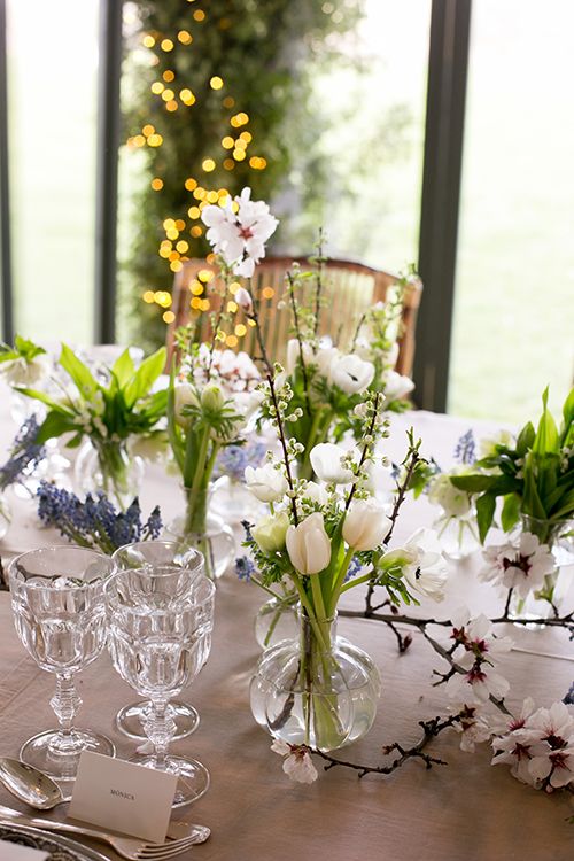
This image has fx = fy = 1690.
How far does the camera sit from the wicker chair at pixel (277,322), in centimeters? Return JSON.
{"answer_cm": 265.4}
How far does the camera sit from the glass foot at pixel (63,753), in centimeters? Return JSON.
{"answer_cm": 134.0}
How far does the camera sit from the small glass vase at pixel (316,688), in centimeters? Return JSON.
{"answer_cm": 133.3}
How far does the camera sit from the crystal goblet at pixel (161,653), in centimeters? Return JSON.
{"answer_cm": 126.9}
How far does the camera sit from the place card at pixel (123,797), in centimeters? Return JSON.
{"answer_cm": 125.8}
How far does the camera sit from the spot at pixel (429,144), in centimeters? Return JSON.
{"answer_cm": 332.2}
